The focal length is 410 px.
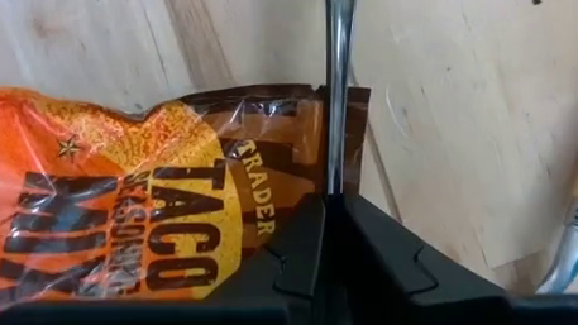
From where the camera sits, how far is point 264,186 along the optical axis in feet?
0.371

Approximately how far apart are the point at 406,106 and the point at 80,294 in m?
0.099

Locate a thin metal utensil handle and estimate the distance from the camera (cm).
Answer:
[335, 34], 10.4 cm

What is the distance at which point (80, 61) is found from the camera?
0.379ft

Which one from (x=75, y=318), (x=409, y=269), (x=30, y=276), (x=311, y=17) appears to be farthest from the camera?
(x=311, y=17)

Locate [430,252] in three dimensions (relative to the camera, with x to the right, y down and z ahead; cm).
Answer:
(2.5, 1.6, 7.4)

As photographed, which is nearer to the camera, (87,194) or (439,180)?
(87,194)

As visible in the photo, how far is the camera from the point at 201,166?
0.359 ft

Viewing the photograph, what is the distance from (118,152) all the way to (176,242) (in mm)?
27

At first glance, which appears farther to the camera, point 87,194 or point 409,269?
point 87,194

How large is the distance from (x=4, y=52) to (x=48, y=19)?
15 millimetres

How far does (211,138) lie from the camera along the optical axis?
110 millimetres

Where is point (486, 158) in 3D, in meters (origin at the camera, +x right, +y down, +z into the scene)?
(0.060, -0.001, 0.123)

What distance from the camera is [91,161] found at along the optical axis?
4.11 inches

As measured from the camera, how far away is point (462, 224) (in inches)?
4.89

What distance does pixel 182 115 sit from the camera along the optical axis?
10.9cm

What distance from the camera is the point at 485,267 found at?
4.94 inches
